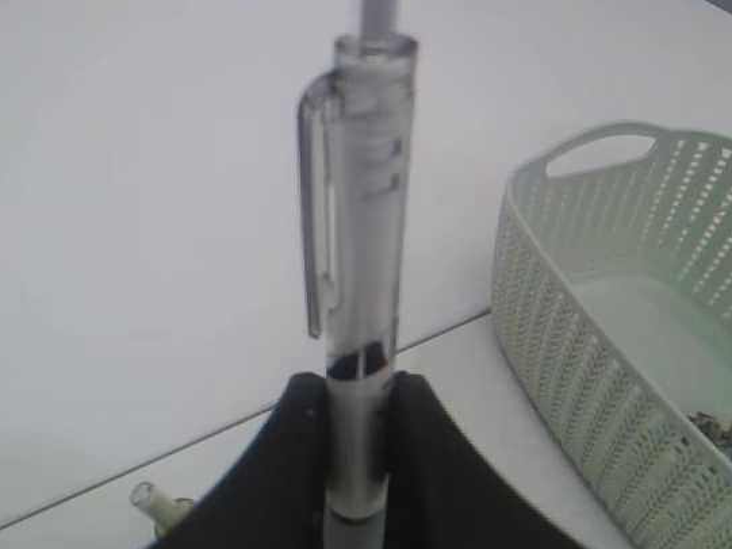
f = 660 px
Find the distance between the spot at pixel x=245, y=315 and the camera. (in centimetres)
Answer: 34.3
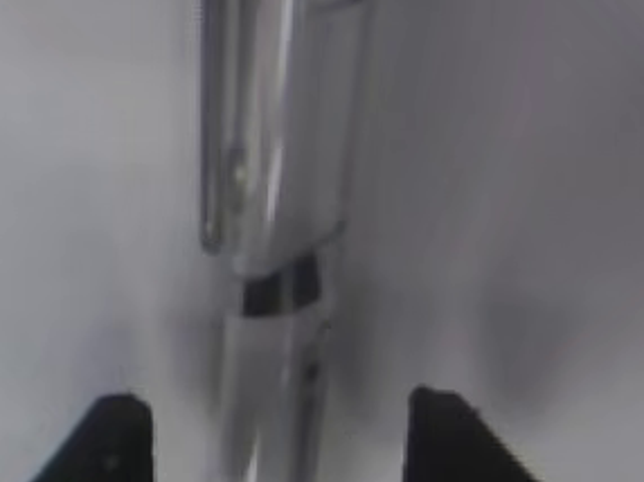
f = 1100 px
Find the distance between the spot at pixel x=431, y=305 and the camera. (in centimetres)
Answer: 12.0
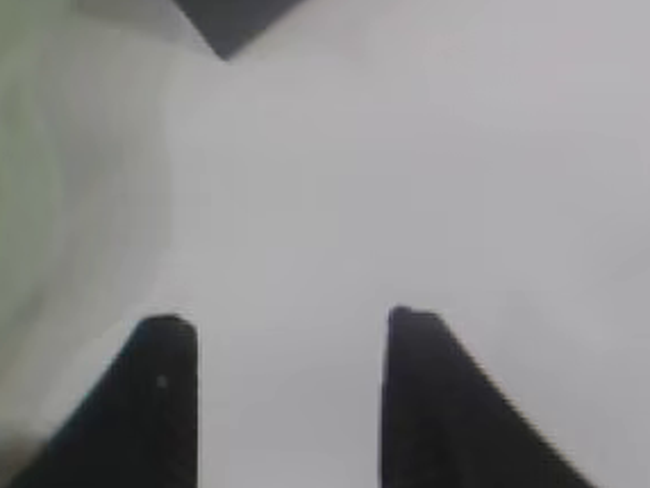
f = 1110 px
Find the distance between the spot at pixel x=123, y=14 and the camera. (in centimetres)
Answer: 30.5
